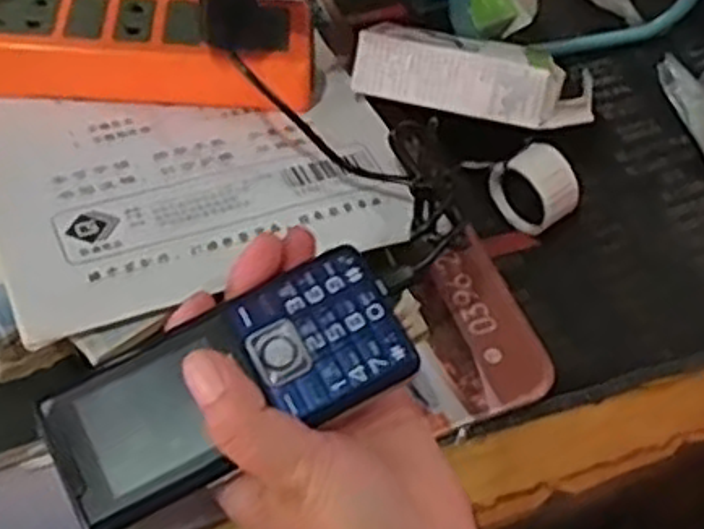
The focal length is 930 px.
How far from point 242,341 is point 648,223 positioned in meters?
0.218

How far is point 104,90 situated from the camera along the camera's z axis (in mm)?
426

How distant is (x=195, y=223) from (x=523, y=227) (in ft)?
0.514

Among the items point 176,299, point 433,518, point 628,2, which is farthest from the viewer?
point 628,2

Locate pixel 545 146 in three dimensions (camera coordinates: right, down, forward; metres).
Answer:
(0.089, -0.054, 0.426)

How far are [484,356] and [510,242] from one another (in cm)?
6.5

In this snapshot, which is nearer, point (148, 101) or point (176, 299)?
point (176, 299)

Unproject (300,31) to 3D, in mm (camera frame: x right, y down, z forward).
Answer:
(-23, -108, 437)

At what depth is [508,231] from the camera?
44.4 cm

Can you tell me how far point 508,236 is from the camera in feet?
1.426

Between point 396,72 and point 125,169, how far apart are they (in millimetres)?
129

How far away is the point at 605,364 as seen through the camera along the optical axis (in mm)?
406

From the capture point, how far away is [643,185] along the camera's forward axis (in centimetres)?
45.5

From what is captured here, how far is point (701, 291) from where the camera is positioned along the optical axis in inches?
16.60

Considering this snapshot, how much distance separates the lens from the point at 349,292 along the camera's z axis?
0.340m

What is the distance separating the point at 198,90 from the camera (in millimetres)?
432

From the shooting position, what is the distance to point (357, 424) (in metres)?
0.350

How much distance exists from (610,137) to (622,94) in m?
0.034

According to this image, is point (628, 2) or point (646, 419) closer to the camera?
point (646, 419)

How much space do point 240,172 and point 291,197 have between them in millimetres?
25

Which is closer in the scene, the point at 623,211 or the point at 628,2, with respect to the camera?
the point at 623,211

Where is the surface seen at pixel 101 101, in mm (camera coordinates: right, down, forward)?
(-112, -73, 429)

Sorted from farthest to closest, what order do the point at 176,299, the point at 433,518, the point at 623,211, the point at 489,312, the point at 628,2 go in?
the point at 628,2 > the point at 623,211 > the point at 489,312 > the point at 176,299 > the point at 433,518
